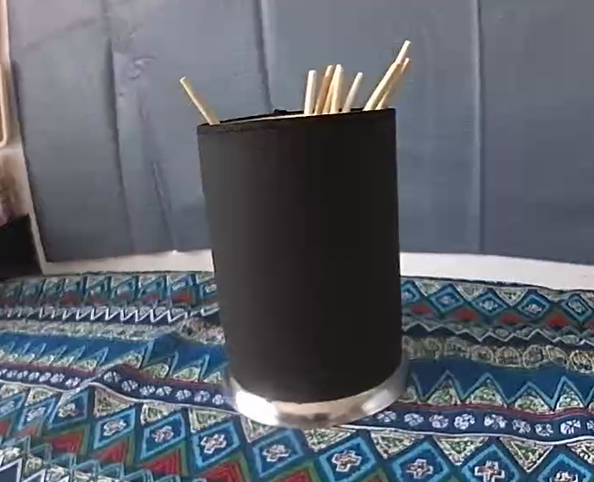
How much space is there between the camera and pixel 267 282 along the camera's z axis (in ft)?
0.89

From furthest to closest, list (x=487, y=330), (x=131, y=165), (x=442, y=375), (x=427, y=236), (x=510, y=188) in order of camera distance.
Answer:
(x=131, y=165) → (x=427, y=236) → (x=510, y=188) → (x=487, y=330) → (x=442, y=375)

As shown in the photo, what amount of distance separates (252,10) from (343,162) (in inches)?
13.10

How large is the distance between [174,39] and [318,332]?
1.366 feet

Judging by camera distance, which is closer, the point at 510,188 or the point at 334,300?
the point at 334,300

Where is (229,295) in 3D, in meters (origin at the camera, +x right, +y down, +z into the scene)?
(-0.037, 0.030, 0.291)

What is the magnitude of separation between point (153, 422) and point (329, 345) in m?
0.12

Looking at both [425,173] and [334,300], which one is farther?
[425,173]

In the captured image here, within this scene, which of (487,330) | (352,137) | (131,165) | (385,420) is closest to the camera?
(352,137)

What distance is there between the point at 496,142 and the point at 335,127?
27.4cm

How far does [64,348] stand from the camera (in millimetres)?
417

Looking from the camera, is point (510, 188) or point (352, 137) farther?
point (510, 188)

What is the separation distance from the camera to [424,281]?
454 millimetres

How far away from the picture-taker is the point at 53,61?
2.007 ft

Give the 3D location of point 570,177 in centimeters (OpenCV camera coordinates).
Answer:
(24.9, -7.1, 44.7)

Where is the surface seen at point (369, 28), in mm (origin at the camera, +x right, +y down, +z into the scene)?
(61, -206, 475)

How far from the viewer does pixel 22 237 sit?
0.69 meters

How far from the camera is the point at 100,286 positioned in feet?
1.82

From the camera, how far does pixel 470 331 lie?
0.37 meters

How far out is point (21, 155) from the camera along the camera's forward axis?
67.6 cm

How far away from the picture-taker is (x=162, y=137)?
58.7cm

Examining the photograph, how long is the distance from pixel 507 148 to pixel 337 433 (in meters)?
0.32

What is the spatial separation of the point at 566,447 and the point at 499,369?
0.275ft
